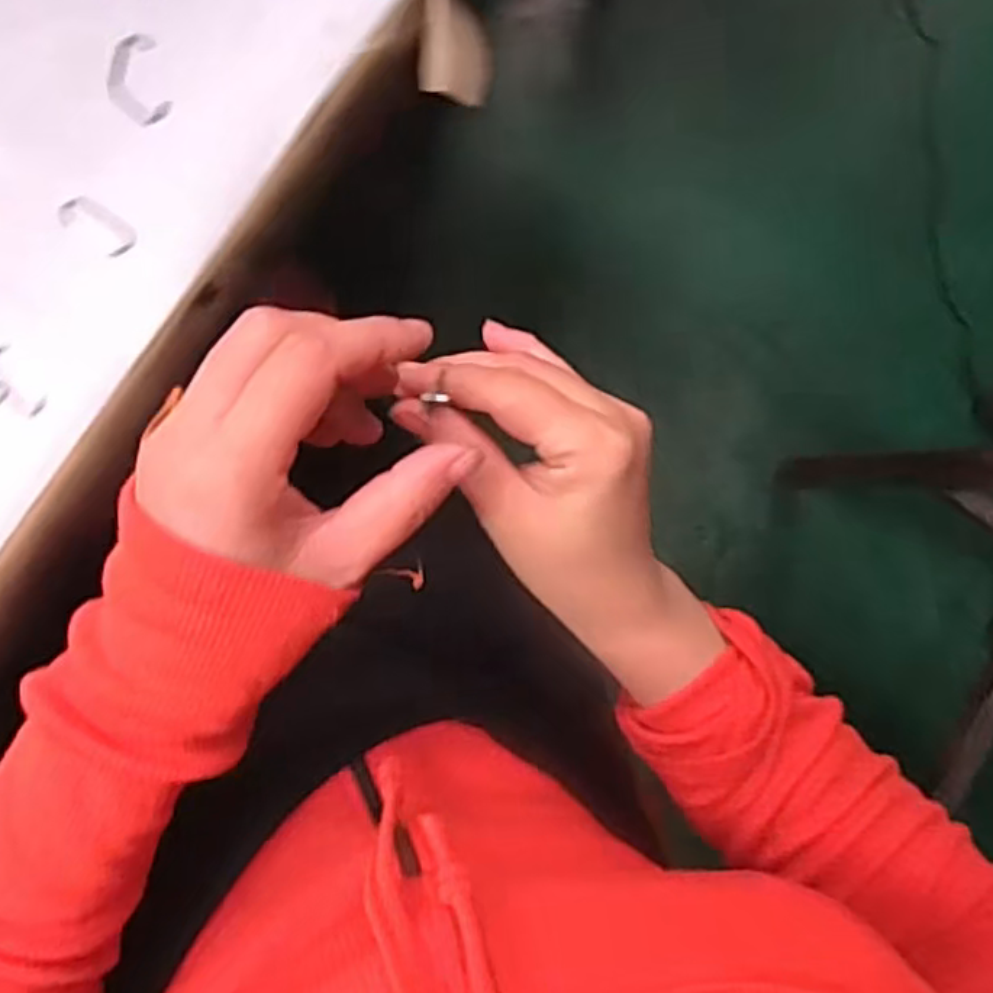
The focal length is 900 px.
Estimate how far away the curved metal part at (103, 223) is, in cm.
40.3
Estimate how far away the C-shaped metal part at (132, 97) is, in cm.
40.7
